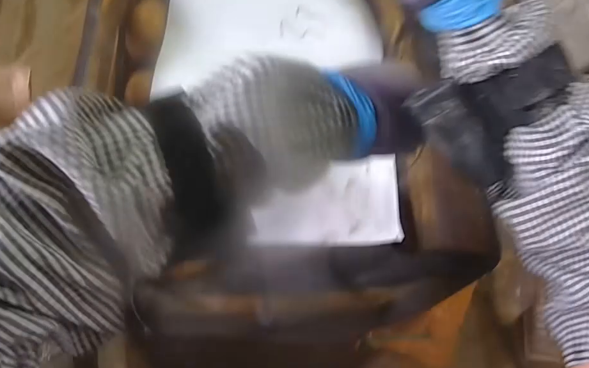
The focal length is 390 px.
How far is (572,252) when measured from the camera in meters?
0.181

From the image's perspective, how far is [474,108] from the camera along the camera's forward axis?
0.657 ft

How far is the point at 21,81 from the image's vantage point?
0.379 meters

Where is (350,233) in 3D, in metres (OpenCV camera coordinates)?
(0.060, 0.052, 0.413)

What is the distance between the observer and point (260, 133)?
0.178 meters

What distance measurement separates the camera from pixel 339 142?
19.6 cm

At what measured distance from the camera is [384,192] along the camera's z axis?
0.434 m

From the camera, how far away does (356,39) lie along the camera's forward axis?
1.638 ft

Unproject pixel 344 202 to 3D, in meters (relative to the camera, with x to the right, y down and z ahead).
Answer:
(0.054, 0.021, 0.428)

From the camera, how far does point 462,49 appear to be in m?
0.192

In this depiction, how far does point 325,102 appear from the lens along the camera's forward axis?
19.1 centimetres

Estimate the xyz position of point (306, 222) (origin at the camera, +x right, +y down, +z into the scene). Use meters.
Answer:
(0.012, 0.041, 0.415)
